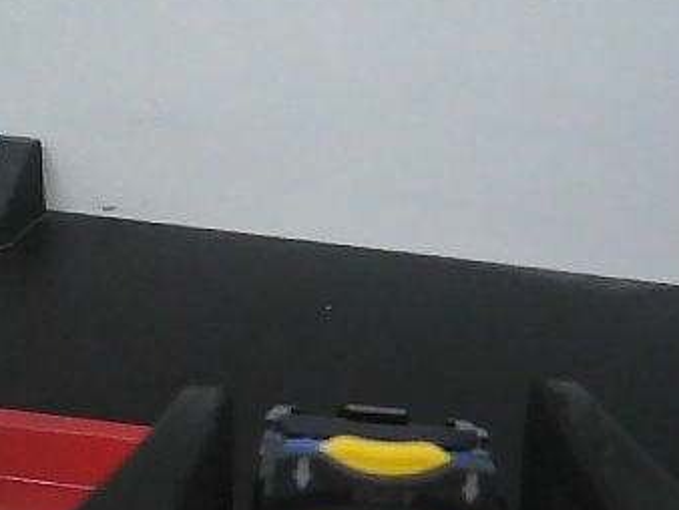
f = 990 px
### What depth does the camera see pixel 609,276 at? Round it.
35 inches or so.

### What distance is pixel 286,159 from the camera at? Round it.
Roughly 35 inches from the viewpoint.

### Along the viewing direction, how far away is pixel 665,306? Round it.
I'd estimate 33 inches.

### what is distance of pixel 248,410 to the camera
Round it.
It's 26 inches away.

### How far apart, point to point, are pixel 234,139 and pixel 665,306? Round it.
16 inches

